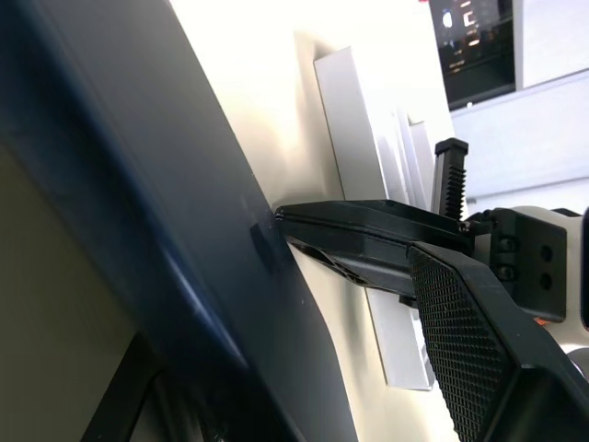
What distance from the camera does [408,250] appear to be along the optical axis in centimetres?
11.8

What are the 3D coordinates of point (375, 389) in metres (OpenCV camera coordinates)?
(0.039, 0.080, 0.173)

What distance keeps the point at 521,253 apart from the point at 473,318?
0.076 metres

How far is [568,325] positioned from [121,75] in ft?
0.507

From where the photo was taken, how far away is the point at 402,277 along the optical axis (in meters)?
0.119

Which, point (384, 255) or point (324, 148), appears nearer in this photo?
point (384, 255)

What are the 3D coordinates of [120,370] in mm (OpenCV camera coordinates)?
(-32, 27, 66)

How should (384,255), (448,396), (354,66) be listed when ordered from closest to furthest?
(448,396), (384,255), (354,66)

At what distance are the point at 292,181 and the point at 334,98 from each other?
0.189 feet

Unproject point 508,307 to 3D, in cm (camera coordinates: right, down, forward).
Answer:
(3.9, 1.5, 6.5)

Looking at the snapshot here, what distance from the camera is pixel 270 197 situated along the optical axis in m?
0.118

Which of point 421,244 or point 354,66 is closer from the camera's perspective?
point 421,244

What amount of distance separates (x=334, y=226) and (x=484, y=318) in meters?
0.057

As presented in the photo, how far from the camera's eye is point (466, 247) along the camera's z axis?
133 mm

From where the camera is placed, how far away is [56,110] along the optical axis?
52mm

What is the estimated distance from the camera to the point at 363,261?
0.113 m

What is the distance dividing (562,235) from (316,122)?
0.106 metres

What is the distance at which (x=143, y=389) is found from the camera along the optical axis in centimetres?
6.3

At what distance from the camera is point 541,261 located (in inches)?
4.96

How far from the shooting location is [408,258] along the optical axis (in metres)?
0.110

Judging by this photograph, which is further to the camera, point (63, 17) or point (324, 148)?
point (324, 148)

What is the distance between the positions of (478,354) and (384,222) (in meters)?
0.059

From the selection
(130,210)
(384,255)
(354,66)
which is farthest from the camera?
(354,66)
